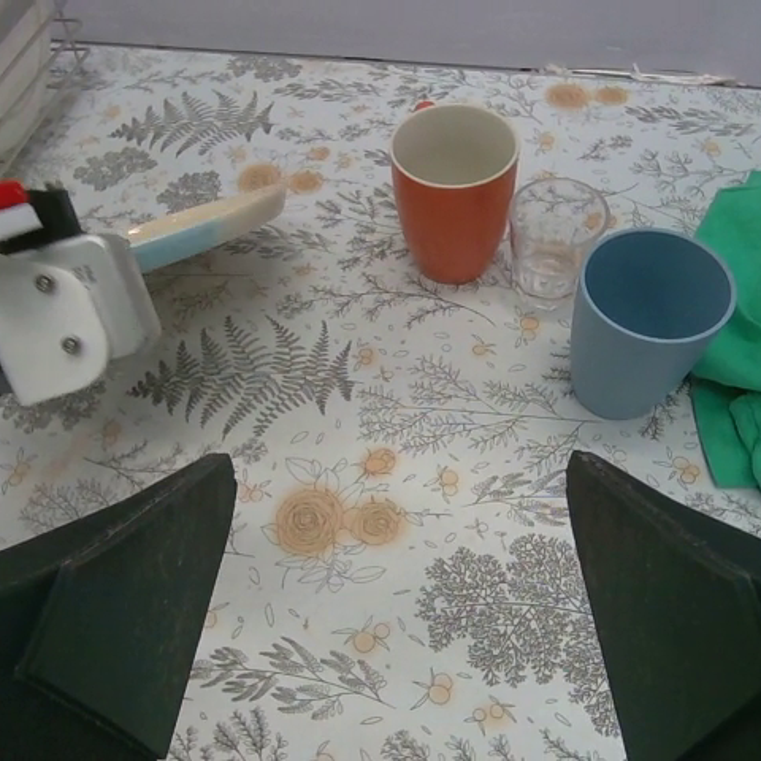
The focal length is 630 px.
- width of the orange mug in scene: 74 mm
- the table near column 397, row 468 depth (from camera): 388 mm
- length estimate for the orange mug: 118 mm
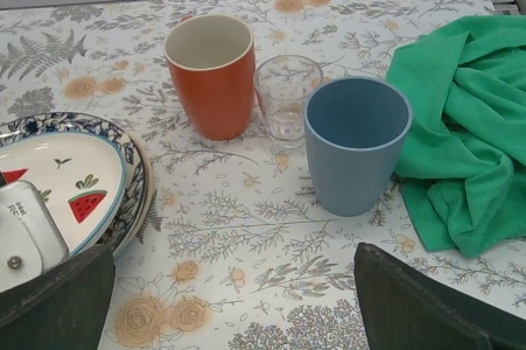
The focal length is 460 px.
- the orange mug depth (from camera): 391 mm
